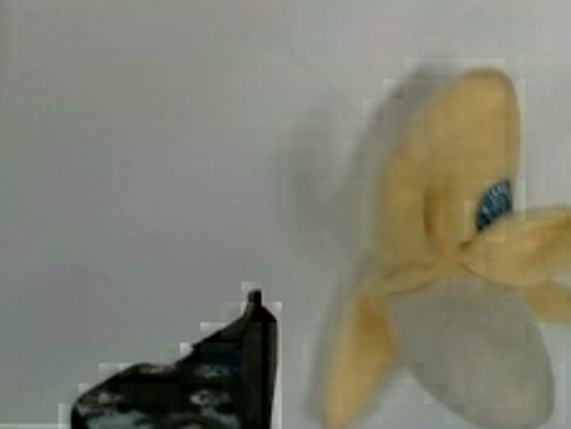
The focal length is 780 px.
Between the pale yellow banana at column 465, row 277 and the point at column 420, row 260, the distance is 0.015 m.
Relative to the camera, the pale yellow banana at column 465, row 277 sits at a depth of 0.250 m.
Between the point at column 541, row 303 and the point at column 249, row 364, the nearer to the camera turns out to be the point at column 249, row 364.
